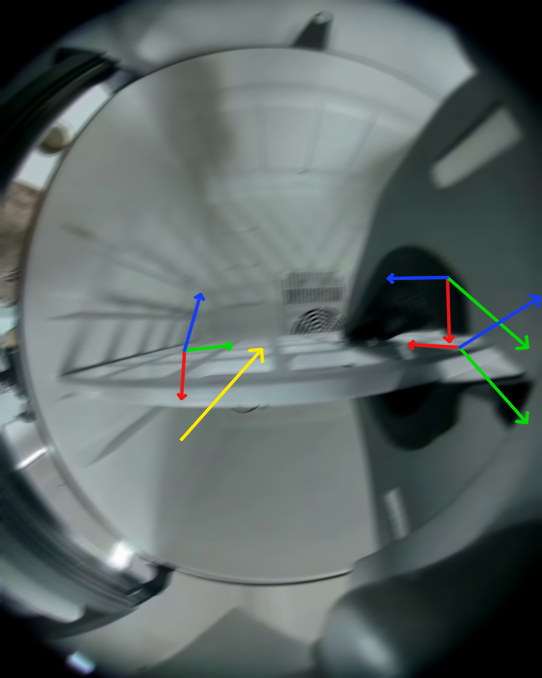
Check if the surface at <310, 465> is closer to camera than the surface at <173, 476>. no
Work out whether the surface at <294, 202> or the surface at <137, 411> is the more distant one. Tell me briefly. the surface at <294, 202>
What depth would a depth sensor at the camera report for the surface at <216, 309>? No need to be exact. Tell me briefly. Maybe 22 centimeters.
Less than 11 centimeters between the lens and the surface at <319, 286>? no
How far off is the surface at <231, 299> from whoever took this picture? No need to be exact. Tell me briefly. Roughly 22 centimeters from the viewpoint.
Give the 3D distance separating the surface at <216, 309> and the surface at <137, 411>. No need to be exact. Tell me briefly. My estimate is 16 centimeters.
